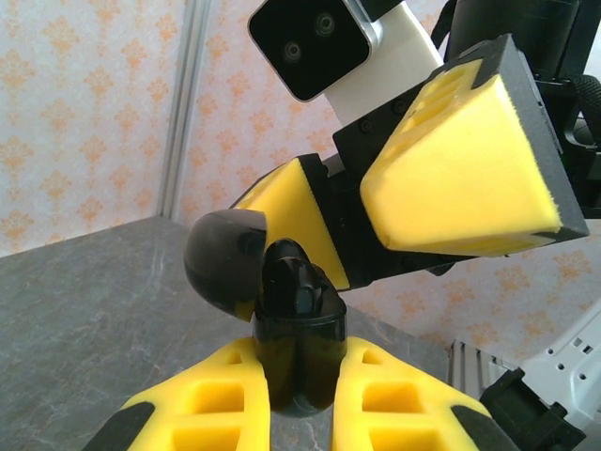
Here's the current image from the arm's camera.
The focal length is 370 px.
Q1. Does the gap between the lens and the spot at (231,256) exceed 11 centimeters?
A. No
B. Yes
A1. A. No

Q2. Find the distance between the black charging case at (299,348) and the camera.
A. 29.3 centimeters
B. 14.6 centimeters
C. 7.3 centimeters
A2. C. 7.3 centimeters

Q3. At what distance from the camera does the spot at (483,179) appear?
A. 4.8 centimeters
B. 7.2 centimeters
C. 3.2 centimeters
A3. B. 7.2 centimeters

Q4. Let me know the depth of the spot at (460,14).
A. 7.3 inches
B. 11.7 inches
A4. A. 7.3 inches

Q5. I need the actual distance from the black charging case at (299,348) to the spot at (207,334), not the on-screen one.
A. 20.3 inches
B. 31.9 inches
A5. A. 20.3 inches

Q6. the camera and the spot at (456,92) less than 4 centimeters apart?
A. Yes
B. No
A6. B. No

